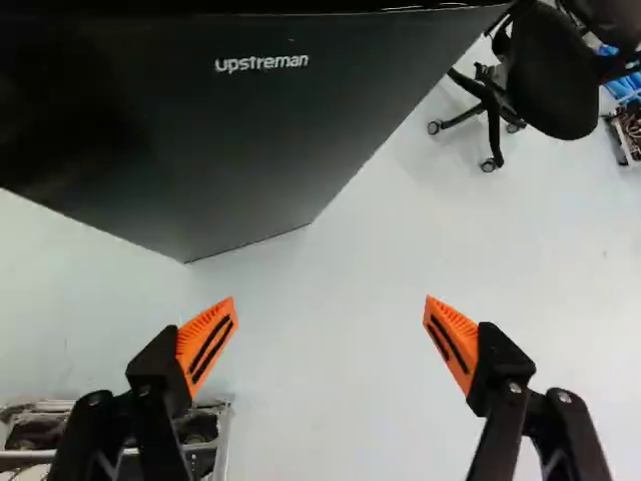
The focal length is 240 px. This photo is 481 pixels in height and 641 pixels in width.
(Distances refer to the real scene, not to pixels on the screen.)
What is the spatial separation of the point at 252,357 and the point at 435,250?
908 mm

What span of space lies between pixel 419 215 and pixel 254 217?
32.88 inches

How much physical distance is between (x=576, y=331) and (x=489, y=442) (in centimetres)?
194.2

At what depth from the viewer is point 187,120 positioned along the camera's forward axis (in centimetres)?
20.9

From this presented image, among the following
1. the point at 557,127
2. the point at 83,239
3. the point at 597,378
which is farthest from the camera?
the point at 597,378

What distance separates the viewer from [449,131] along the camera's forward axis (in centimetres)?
129.5

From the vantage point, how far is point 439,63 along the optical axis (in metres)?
0.253

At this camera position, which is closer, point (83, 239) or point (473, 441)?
point (83, 239)

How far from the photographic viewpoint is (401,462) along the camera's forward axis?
919 millimetres

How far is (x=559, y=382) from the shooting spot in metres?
1.262

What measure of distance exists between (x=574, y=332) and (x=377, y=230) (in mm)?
1384

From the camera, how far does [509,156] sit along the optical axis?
56.14 inches

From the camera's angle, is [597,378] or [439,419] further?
[597,378]

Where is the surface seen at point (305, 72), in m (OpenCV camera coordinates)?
(-0.021, -0.153, 0.202)

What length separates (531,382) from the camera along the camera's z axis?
119.9 centimetres

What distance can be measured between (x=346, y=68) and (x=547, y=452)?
0.286m

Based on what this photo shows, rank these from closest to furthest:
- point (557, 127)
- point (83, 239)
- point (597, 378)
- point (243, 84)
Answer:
point (243, 84), point (83, 239), point (557, 127), point (597, 378)

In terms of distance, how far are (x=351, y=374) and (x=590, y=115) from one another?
140.8 centimetres

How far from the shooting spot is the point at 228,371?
31.10 inches

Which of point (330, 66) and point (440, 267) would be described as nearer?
point (330, 66)

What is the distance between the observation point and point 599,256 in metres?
1.577

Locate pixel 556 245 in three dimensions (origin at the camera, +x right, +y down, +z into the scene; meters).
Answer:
(1.381, -0.044, 1.437)

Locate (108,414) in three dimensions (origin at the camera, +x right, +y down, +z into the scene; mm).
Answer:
(-95, 70, 99)
